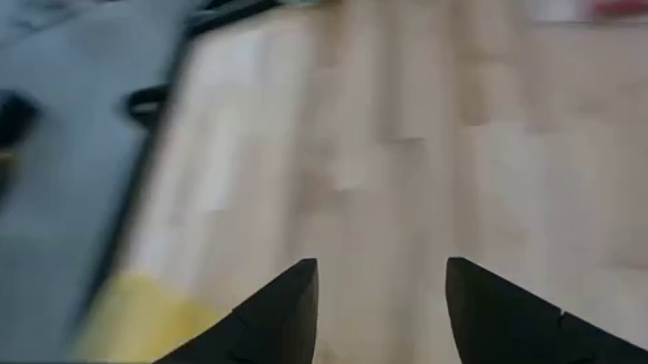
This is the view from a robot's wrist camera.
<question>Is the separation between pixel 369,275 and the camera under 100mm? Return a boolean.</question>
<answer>False</answer>
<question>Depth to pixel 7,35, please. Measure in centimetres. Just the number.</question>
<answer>413.7</answer>
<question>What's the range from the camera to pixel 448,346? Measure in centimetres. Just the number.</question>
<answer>30.4</answer>
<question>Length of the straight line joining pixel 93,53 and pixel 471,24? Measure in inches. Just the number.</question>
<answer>132.2</answer>
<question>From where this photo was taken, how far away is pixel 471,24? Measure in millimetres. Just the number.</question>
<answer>458</answer>
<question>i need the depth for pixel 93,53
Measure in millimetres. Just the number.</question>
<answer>3183</answer>
